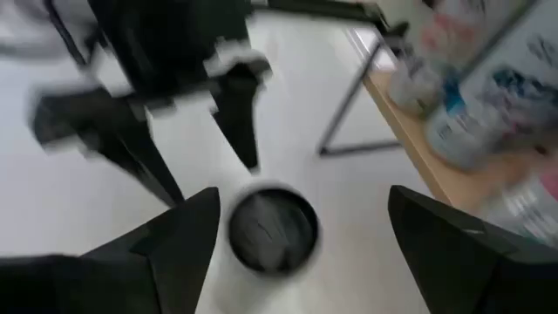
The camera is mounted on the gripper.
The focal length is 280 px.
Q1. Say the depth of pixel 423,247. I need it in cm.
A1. ~8.4cm

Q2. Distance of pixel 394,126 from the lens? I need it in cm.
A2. ~26.3cm

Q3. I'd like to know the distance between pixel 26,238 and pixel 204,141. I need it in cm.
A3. ~20.6cm

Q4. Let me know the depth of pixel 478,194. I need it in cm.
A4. ~22.1cm

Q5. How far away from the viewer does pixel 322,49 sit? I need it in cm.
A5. ~57.8cm

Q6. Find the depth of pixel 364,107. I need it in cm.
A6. ~49.5cm

